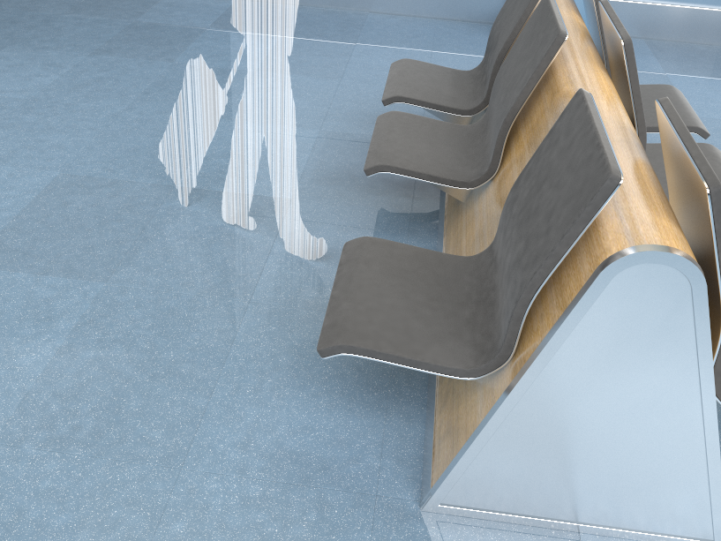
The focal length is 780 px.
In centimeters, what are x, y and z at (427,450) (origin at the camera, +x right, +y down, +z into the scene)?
(17, 47, 204)

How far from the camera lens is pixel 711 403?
1.63 m

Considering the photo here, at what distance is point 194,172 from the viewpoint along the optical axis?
2.97 metres

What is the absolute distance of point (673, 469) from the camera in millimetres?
1746

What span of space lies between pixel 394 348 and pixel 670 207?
2.20 feet

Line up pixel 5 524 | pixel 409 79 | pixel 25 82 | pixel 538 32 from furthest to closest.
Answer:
1. pixel 25 82
2. pixel 409 79
3. pixel 538 32
4. pixel 5 524

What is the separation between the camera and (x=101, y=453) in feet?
6.53

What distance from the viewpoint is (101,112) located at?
3.83 meters

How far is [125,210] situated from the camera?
3036 mm

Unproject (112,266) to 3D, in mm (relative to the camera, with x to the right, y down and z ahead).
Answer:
(-858, -15, 2705)

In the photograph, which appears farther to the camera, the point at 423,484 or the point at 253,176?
the point at 253,176

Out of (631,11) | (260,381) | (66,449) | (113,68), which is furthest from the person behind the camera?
(631,11)

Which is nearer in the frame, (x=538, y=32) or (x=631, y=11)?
(x=538, y=32)

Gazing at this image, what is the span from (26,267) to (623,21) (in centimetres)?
451

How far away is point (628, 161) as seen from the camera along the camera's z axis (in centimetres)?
179

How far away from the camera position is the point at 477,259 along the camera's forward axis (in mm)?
2138

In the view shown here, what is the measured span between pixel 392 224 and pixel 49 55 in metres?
2.59

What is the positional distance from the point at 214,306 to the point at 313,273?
1.27ft

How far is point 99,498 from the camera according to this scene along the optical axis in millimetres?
1872

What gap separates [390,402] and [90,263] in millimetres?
1201

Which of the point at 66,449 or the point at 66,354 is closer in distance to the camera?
the point at 66,449

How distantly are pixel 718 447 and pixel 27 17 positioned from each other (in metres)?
4.90

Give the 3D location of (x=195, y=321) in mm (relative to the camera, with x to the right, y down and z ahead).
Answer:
(-521, 162, 2473)
